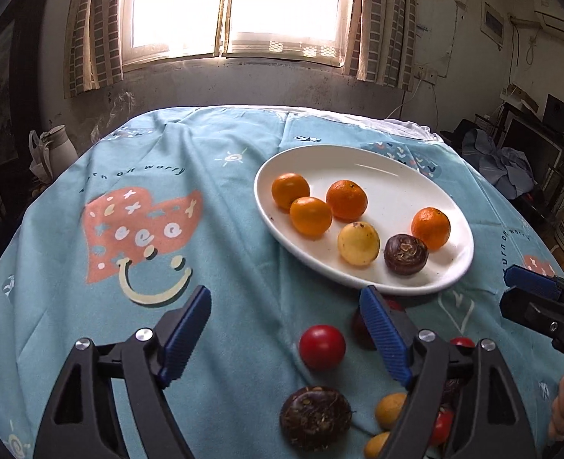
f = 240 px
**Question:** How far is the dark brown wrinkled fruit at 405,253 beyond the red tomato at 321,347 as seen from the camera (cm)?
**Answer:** 5.6

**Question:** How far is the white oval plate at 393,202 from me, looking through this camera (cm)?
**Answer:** 28.0

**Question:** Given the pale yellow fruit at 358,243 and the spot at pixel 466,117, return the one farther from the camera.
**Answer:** spot at pixel 466,117

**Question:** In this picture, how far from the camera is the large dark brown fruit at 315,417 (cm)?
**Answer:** 9.7

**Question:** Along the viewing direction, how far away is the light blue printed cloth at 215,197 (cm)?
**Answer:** 22.3

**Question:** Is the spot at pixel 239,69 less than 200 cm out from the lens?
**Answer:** yes

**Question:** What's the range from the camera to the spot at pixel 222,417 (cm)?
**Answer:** 10.2

